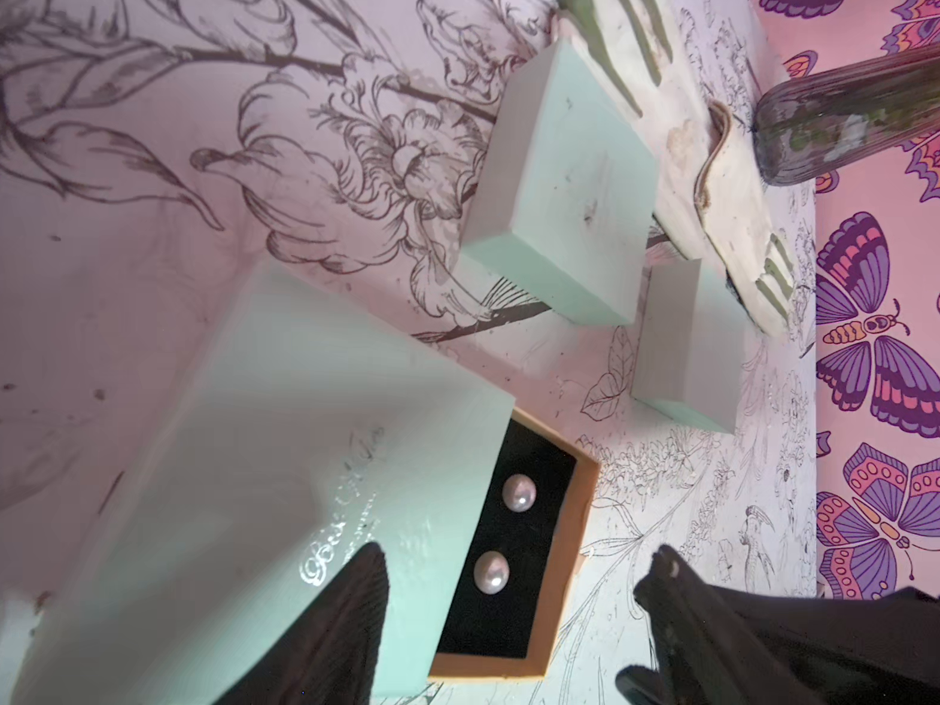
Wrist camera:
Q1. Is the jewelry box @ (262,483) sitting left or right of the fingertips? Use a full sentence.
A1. To line up with the jewelry box @ (262,483), the gripper must shift left.

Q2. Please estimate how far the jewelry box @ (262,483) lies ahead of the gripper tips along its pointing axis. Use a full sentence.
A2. The approach depth from the fingertips to the jewelry box @ (262,483) is about 1.0 cm.

